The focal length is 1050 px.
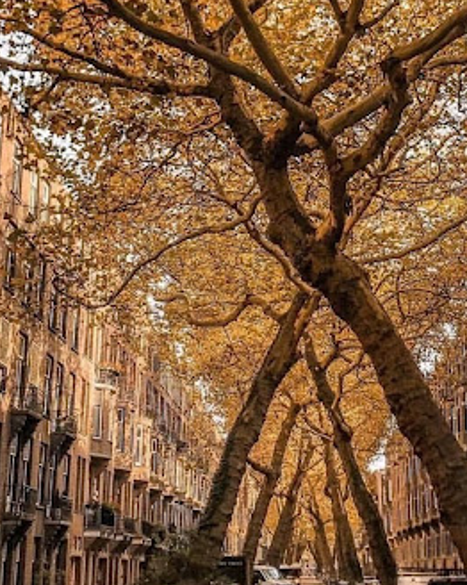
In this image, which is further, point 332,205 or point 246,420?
point 246,420

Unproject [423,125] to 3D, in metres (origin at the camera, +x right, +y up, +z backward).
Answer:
(3.71, 3.26, -20.19)

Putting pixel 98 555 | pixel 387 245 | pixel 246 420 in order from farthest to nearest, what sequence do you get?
pixel 98 555 > pixel 387 245 > pixel 246 420

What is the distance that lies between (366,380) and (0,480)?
16.7 meters

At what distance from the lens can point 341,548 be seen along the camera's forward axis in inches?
2536

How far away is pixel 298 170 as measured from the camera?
2333 cm

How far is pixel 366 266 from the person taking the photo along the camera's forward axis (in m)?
30.2

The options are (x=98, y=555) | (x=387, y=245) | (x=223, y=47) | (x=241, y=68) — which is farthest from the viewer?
(x=98, y=555)

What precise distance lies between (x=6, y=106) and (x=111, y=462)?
3793cm

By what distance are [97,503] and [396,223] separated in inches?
941

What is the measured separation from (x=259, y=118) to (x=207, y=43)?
236 inches

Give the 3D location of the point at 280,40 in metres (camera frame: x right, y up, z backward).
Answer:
(0.90, 4.81, -19.77)

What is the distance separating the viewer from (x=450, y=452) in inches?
540

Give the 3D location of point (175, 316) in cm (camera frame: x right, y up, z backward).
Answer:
(-152, -63, -2793)

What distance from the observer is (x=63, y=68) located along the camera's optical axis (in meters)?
15.5

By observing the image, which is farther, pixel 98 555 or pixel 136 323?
pixel 98 555

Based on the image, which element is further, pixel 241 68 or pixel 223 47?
pixel 223 47

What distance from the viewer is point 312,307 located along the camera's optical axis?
86.6ft

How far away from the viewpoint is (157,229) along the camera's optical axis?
2745cm

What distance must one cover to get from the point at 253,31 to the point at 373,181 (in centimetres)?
972

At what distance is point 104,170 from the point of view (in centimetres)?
1957

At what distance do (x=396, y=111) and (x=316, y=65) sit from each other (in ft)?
22.4

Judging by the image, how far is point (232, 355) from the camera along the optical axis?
41632 mm
